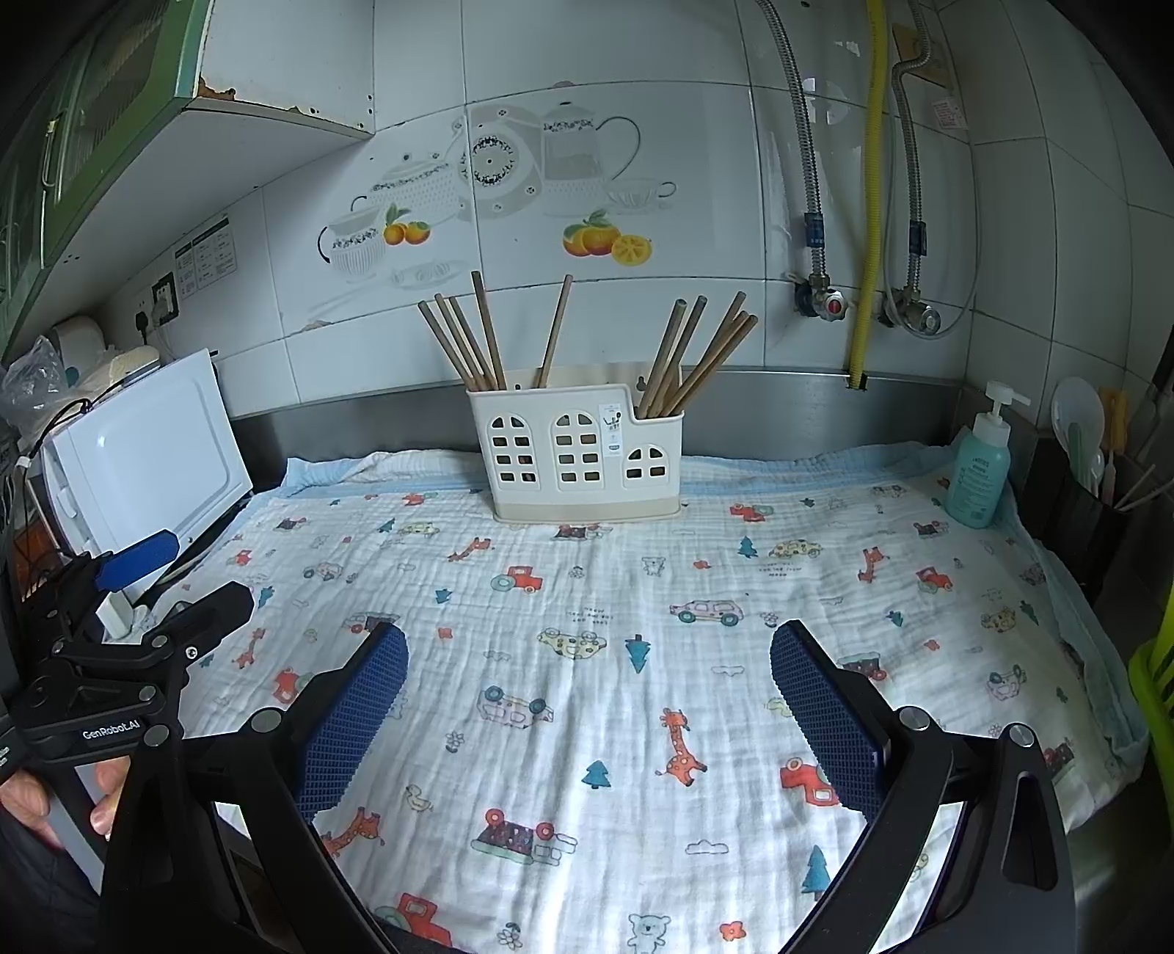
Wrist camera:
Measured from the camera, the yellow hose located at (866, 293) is 420 mm away.
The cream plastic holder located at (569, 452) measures 188 mm across.
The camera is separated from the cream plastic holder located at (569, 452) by 414 mm.
